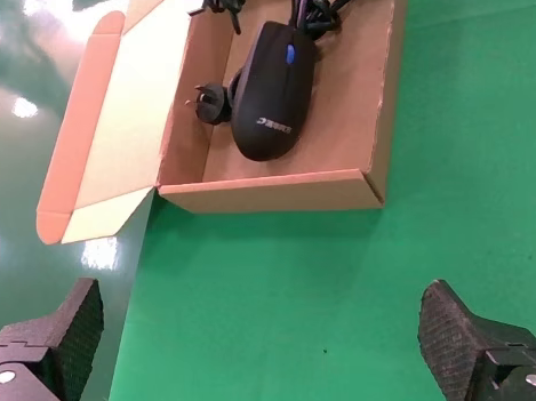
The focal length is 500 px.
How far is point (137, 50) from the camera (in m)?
0.56
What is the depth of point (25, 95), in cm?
67.3
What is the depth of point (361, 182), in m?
0.34
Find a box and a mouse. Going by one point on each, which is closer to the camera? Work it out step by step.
Box: pixel (137, 146), depth ≈ 51.6 cm
Mouse: pixel (271, 91), depth ≈ 39.7 cm
Comparison: 39.7 < 51.6
Closer to the camera: mouse
